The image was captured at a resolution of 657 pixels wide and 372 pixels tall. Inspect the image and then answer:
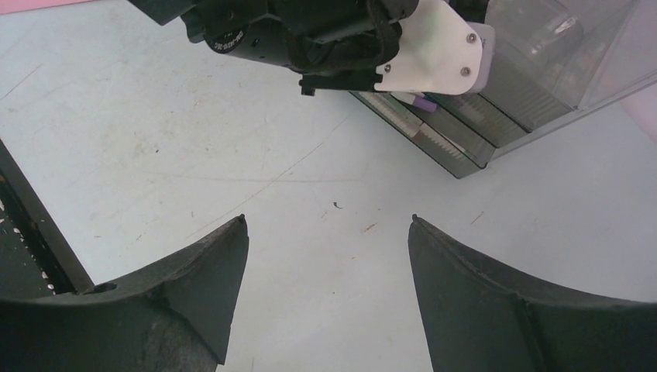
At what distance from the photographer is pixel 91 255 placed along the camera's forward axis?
0.337 metres

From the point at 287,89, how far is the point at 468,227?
281mm

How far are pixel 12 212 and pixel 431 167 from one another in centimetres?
45.9

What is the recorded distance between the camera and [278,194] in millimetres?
383

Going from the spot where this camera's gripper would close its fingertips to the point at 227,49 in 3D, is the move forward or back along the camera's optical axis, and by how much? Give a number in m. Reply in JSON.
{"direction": "forward", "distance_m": 0.035}

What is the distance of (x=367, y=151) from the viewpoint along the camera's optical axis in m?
0.413

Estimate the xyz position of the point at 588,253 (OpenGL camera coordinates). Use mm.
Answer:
(335, -87, -431)

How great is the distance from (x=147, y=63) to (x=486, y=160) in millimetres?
413

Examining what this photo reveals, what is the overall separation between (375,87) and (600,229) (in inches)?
16.04

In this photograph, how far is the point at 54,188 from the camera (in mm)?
346

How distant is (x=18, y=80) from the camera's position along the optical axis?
0.365 meters

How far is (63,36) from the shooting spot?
385mm

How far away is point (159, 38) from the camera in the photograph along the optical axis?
40.3 cm

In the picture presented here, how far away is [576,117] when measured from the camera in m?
0.284

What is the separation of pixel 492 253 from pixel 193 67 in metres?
0.429

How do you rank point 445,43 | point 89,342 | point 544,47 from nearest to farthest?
point 89,342, point 445,43, point 544,47

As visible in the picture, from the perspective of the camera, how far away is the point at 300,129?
1.332 ft

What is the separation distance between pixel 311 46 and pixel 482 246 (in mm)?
328

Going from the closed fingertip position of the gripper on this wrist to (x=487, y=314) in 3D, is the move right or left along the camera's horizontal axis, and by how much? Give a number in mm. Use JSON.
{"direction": "right", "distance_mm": 37}

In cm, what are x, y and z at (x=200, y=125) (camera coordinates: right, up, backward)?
(-15.2, 7.1, -38.7)

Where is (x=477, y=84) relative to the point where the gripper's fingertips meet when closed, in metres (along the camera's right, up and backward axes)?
(0.092, 0.080, -0.056)

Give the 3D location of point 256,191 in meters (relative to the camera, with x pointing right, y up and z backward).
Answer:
(-0.085, -0.006, -0.379)

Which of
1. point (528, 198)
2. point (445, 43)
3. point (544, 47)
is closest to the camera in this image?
point (445, 43)

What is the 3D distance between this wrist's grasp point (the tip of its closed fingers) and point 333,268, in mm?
236

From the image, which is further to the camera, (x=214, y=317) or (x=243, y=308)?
(x=243, y=308)

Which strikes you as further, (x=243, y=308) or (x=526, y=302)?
(x=243, y=308)

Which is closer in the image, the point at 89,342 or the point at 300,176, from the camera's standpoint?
the point at 89,342
